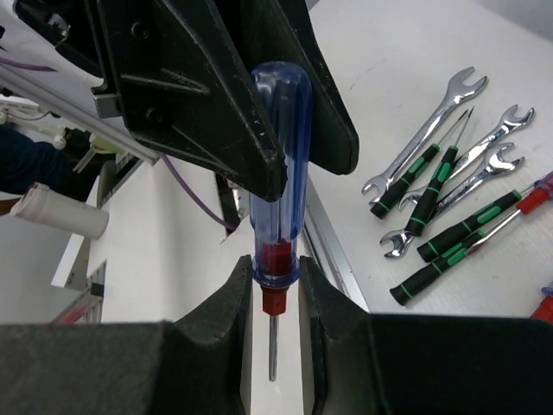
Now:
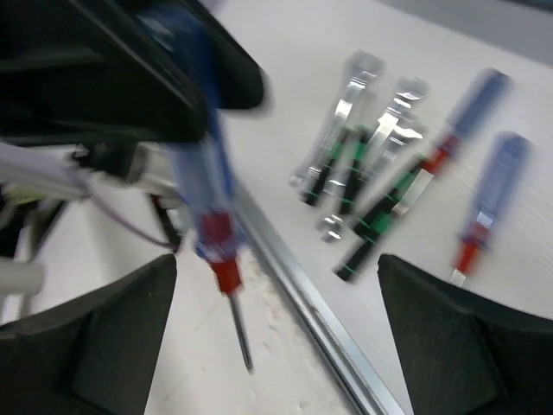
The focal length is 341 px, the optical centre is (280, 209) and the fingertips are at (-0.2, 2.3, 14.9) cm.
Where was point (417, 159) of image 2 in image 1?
[512, 196]
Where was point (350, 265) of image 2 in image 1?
[410, 290]
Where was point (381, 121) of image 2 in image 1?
[476, 146]
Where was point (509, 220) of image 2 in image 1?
out of view
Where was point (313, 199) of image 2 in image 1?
[383, 212]
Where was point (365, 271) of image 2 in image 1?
[424, 300]
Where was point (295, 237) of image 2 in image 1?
[354, 246]
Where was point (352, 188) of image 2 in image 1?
[430, 210]
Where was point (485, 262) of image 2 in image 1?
out of view
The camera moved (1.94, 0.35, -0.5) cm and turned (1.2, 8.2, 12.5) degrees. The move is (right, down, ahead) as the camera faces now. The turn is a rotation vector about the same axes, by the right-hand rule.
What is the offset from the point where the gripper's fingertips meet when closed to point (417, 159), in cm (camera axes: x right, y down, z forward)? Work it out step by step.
In image 1: (512, 196)
Lens distortion: small
Without the rotation = (512, 196) rotated by (-1.2, -8.2, -12.5) degrees = (440, 163)
Disparity in x = 440 - 417 = 23 px
Pixels from centre = 440 - 280 = 160 px
Depth = (focal length * move right - pixels from centre * move ahead) / disparity = (341 * 1.94 - 160 * (-0.5)) / 23 = (661.54 - (-80)) / 23 = 741.54 / 23 = 32.2 cm
Right of the camera = (x - centre x) * depth / focal length = (417 - 280) * 32.2 / 341 = 12.9 cm
Down from the camera = (y - centre y) * depth / focal length = (159 - 209) * 32.2 / 341 = -4.7 cm
From the fingertips = (right, down, depth) - fingertips = (12.9, -4.7, 32.2) - (-0.2, 2.3, 14.9) = (13.1, -7.0, 17.3) cm
If I closed now, would that point be between the fingertips? no
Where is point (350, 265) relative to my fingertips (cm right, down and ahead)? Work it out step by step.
In image 1: (410, 290)
Lens distortion: small
Without the rotation = (410, 290) rotated by (-1.2, -8.2, -12.5) degrees = (372, 270)
Disparity in x = 372 - 350 = 22 px
Pixels from centre = 372 - 280 = 92 px
Depth = (focal length * move right - pixels from centre * move ahead) / disparity = (341 * 1.94 - 92 * (-0.5)) / 22 = (661.54 - (-46)) / 22 = 707.54 / 22 = 32.2 cm
Right of the camera = (x - centre x) * depth / focal length = (350 - 280) * 32.2 / 341 = 6.6 cm
Down from the camera = (y - centre y) * depth / focal length = (265 - 209) * 32.2 / 341 = 5.3 cm
From the fingertips = (right, down, depth) - fingertips = (6.6, 5.3, 32.2) - (-0.2, 2.3, 14.9) = (6.8, 3.0, 17.3) cm
If I closed now, would that point be between the fingertips? no
